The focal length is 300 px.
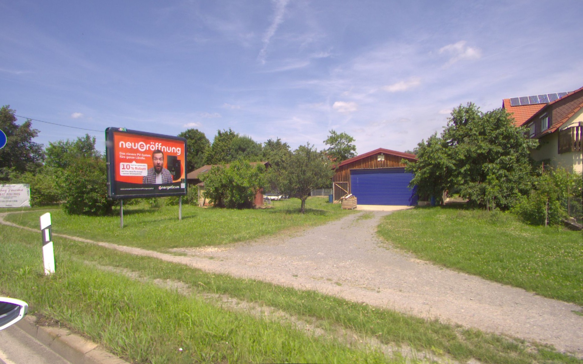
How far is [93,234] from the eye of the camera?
11.2 m

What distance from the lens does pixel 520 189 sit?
55.2 feet

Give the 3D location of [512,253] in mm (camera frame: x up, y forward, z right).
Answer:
(-1535, 7172, 5311)

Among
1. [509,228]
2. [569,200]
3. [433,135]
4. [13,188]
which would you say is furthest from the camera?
[13,188]

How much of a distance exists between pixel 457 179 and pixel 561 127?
567 cm

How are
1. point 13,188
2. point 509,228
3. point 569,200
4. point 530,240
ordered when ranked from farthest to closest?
1. point 13,188
2. point 569,200
3. point 509,228
4. point 530,240

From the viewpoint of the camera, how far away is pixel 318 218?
17650 mm

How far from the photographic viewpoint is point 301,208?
22485mm

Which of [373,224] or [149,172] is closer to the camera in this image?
[149,172]

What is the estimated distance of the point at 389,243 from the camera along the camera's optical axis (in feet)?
32.8

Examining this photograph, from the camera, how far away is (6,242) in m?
7.32

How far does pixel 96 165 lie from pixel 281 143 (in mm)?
47193

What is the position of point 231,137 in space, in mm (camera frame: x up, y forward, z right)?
(8854, 54474, -10949)

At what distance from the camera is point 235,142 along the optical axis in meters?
51.3

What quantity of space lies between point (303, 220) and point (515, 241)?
373 inches

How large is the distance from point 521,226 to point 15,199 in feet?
109

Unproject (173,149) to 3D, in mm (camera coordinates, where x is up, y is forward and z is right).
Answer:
(1826, 14654, -5829)

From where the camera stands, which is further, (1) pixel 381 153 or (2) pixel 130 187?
(1) pixel 381 153

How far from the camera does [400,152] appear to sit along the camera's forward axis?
25710mm

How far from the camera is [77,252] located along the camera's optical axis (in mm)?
8559

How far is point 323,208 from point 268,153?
31.0 meters

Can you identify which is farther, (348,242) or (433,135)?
(433,135)

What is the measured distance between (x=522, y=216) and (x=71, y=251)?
18.8 metres
